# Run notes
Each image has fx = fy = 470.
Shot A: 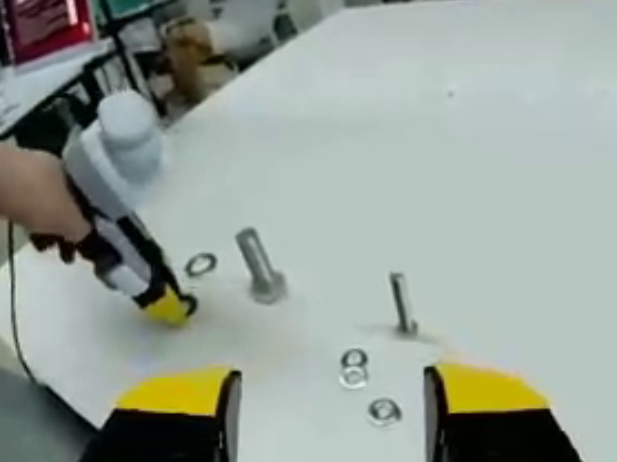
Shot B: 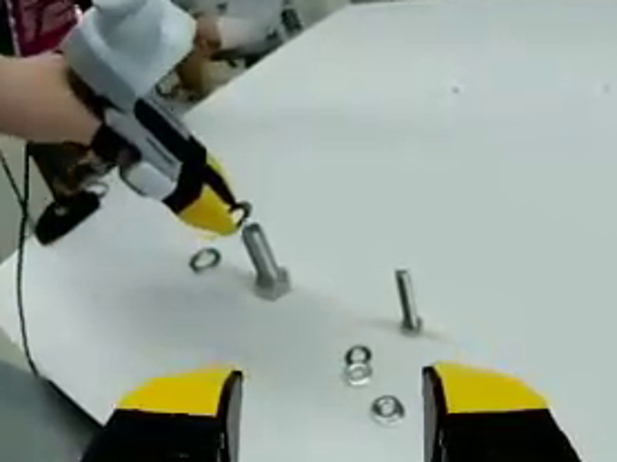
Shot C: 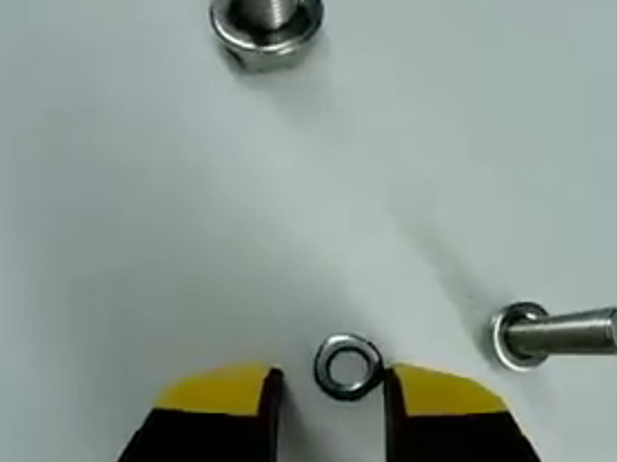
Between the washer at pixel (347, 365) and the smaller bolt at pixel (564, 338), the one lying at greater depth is the washer.
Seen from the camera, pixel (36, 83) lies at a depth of 15.6 cm.
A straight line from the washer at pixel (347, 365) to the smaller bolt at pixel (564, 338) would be 6.2 cm long.
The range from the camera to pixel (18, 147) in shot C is 15.0 cm.
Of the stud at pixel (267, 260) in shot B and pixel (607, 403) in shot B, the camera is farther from the stud at pixel (267, 260) in shot B.
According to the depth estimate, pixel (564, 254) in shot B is 35.0 cm from the camera.
